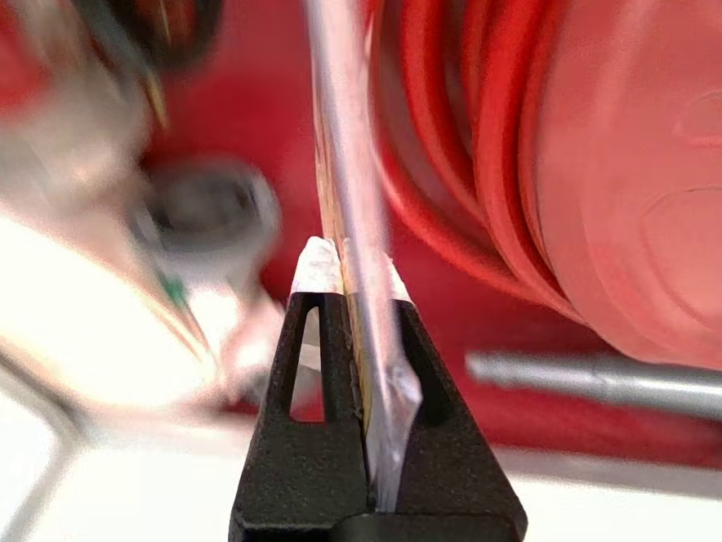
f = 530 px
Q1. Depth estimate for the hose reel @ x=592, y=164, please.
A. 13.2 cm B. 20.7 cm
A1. B

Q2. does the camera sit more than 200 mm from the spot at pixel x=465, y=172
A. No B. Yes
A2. B

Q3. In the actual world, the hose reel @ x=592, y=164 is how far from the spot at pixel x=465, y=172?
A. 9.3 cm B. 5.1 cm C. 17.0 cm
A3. A

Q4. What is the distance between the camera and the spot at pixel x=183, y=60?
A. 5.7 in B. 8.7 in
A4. B

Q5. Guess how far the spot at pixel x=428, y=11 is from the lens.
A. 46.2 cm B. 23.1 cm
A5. B

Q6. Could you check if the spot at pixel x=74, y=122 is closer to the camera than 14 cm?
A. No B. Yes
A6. A

